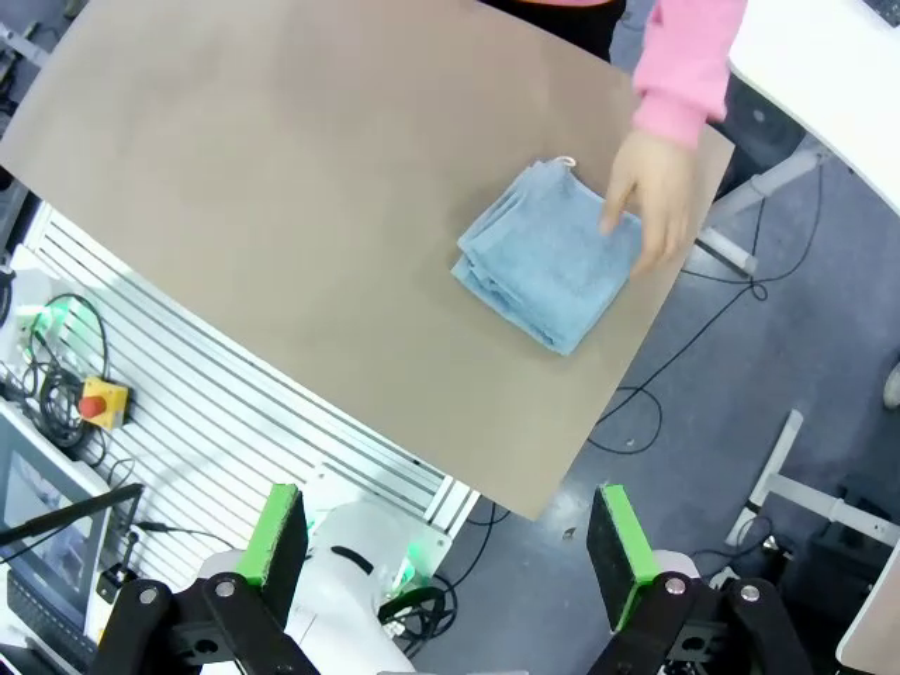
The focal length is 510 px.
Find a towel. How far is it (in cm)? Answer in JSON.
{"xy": [539, 260], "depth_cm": 56.5}
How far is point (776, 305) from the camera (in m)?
1.486
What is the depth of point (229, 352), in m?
0.772
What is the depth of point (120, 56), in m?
0.651
